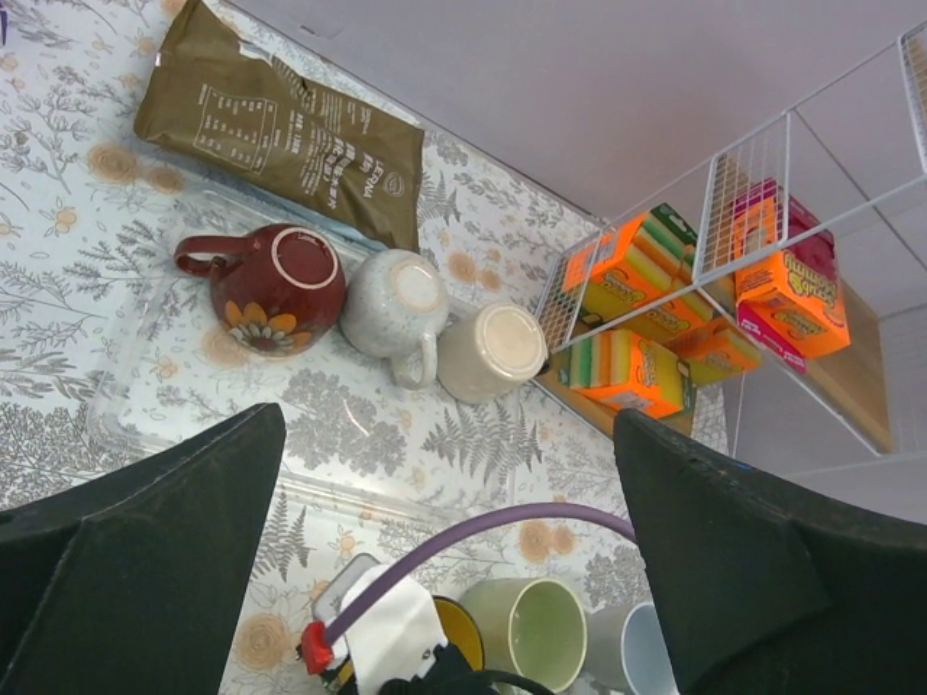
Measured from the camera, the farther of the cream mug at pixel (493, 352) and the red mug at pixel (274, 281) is the cream mug.
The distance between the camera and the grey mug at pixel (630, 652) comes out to 0.533 m.
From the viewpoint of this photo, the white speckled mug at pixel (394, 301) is 0.490 m away.
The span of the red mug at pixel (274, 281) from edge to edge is 0.112 m.
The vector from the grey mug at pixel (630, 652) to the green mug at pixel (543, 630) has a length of 0.093 m.
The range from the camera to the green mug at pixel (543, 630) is 0.515 m.
